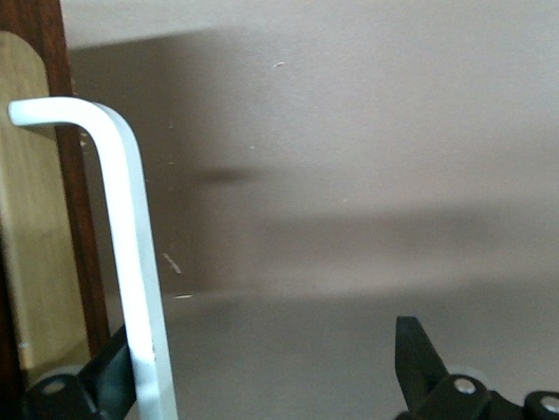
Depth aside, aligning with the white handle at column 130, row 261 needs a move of 0.04 m to the left and 0.04 m up.
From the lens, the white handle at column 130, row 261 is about 0.12 m away.
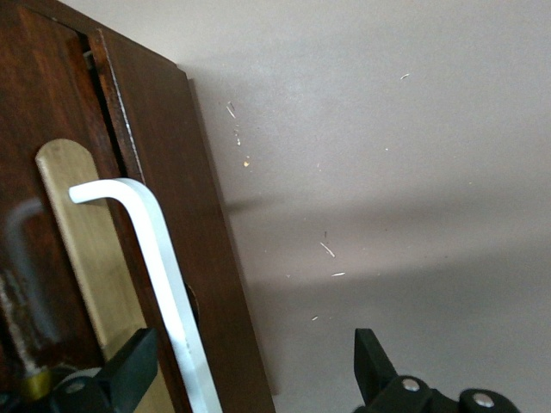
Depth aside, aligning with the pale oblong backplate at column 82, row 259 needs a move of 0.07 m to the left and 0.04 m up.
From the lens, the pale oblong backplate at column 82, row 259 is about 0.14 m away.
